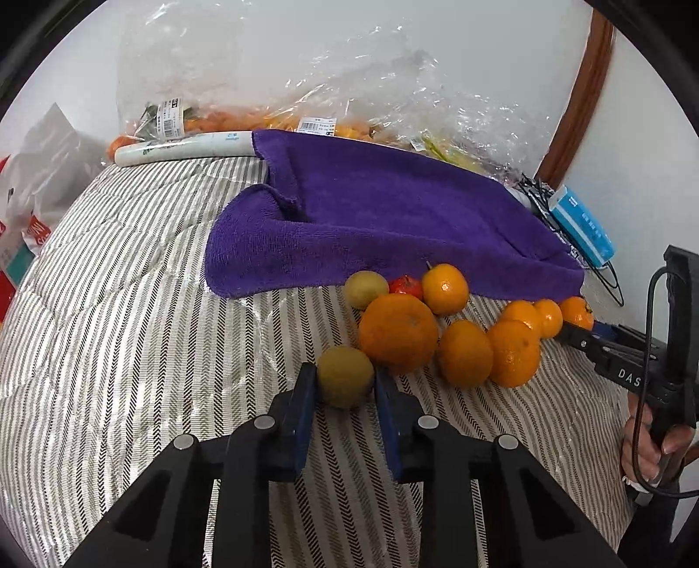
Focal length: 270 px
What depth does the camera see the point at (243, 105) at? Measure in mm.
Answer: That's 309 mm.
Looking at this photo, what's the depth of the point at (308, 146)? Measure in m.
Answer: It's 0.267 m away.
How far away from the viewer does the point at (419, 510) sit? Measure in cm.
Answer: Close to 9.0 cm.
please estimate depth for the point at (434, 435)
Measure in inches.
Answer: 2.8 in.
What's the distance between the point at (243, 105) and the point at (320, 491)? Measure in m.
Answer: About 0.463 m, straight-line.
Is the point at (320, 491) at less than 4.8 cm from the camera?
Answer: No.
